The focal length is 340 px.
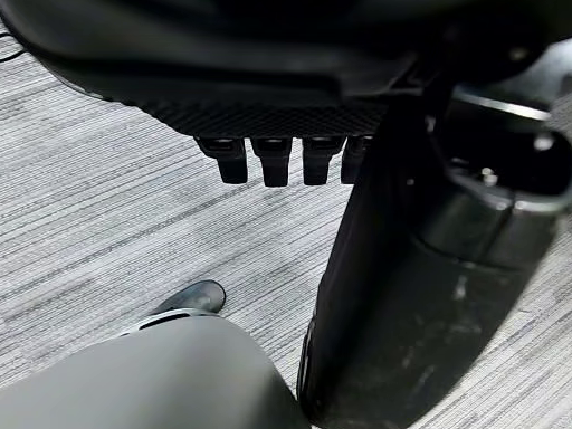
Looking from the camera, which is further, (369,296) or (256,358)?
(256,358)

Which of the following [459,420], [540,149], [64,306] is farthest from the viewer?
[459,420]

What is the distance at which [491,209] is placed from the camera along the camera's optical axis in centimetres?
4.0

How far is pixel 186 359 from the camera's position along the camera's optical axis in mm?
131

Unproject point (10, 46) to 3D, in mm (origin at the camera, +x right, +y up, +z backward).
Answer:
(-474, 289, -619)

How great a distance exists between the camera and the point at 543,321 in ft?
2.509

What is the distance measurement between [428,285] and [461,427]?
0.843 metres

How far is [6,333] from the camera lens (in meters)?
0.543

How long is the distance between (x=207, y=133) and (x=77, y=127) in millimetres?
640

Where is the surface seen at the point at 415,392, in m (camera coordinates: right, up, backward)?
(0.023, -0.032, -0.058)

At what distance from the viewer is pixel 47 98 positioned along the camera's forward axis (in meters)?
0.616

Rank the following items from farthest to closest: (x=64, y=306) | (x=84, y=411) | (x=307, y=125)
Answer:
(x=64, y=306)
(x=84, y=411)
(x=307, y=125)

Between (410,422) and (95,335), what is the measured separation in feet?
2.051

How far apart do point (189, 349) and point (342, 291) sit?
0.289 ft

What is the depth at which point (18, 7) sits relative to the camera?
47 mm

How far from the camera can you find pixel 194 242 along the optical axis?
2.046 feet

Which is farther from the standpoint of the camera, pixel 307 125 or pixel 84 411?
pixel 84 411

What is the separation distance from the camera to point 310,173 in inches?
6.76

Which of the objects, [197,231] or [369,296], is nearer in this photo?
[369,296]

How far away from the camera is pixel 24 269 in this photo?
0.563 meters

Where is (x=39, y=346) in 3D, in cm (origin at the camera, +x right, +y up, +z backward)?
(-39.4, -21.3, -54.8)

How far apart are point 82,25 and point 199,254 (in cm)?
59.7

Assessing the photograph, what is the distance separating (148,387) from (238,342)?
1.53 inches
